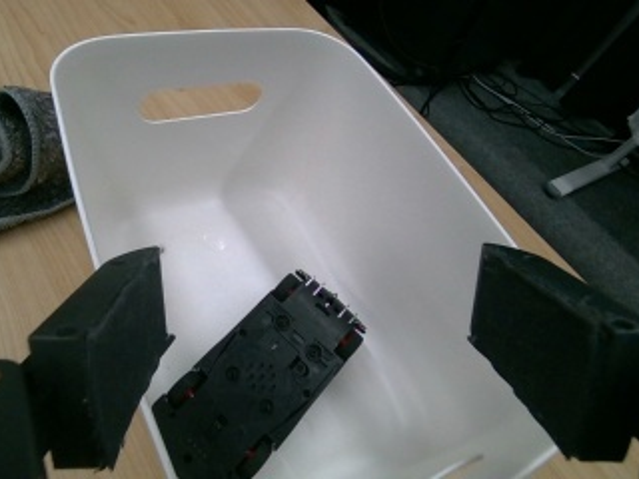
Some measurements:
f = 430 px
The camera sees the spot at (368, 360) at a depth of 13.0 inches.
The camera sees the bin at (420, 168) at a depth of 10.4 inches.
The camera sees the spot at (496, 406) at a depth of 10.3 inches.
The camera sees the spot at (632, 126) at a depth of 56.3 inches.
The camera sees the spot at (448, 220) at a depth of 10.2 inches.
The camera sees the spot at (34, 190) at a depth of 11.6 inches.
